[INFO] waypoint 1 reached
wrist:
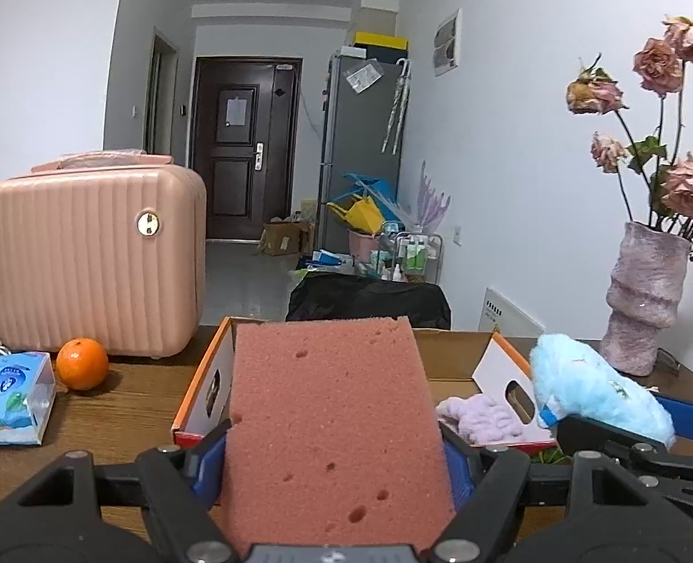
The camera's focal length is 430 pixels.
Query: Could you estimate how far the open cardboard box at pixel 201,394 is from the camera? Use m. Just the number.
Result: 0.333
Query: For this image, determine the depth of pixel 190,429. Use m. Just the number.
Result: 0.289
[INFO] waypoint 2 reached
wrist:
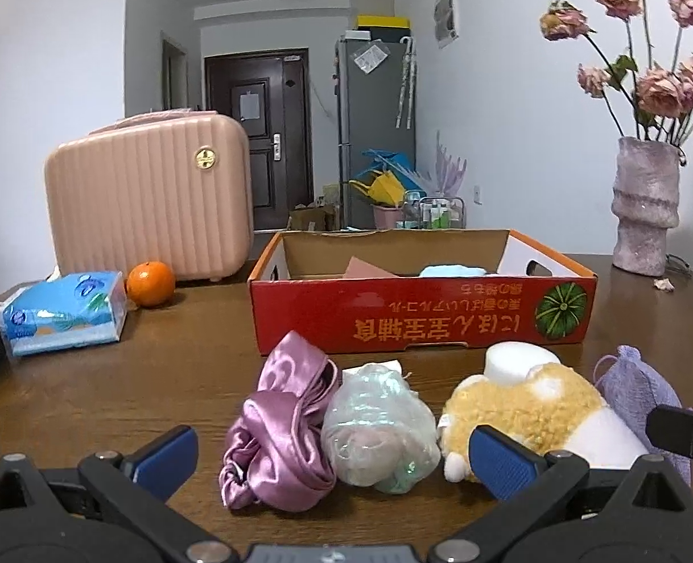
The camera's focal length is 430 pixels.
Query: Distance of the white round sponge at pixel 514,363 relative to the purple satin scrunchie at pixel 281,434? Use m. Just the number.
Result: 0.178
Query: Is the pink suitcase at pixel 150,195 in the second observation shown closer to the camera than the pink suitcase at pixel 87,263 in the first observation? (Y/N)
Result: N
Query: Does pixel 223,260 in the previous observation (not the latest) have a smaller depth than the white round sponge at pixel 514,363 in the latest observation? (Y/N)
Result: N
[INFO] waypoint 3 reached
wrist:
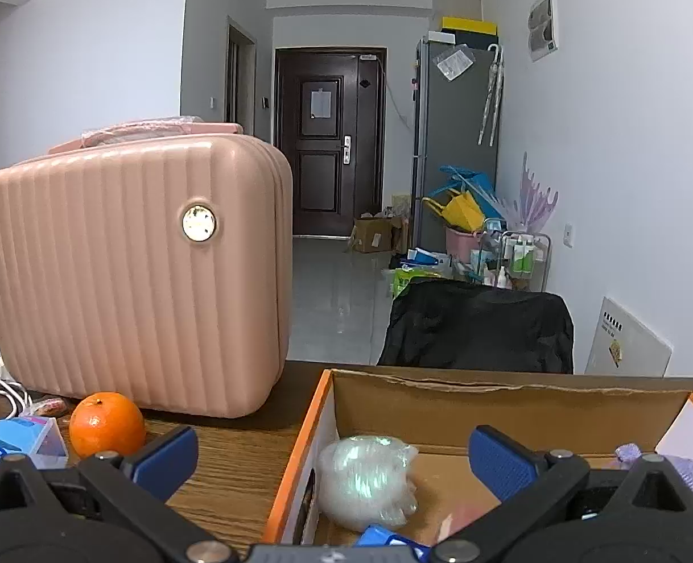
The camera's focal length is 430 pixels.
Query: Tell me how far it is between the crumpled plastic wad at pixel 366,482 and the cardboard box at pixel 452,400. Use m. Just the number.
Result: 0.109
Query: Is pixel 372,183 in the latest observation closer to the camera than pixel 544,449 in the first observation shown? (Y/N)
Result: N
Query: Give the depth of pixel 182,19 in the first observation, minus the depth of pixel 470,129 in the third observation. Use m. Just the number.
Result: 0.766
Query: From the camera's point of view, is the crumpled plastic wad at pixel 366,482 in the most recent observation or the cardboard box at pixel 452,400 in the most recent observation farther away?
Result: cardboard box
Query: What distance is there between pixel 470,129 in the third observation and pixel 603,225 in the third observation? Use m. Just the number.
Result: 1.557
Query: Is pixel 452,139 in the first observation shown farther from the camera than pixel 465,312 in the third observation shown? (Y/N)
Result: Y
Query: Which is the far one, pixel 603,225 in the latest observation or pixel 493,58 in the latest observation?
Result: pixel 493,58 in the latest observation
